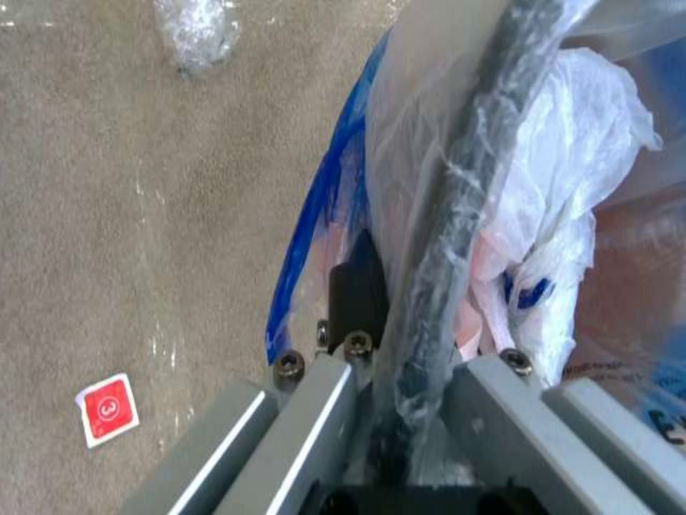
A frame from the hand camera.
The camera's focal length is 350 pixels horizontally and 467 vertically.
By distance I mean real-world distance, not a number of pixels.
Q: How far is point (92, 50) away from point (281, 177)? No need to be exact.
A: about 22cm
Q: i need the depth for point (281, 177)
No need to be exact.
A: about 44cm
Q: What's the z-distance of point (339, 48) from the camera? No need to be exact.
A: about 47cm
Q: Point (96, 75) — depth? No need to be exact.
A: about 37cm
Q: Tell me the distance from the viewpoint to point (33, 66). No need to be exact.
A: about 35cm
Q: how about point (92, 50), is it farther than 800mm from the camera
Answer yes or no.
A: no
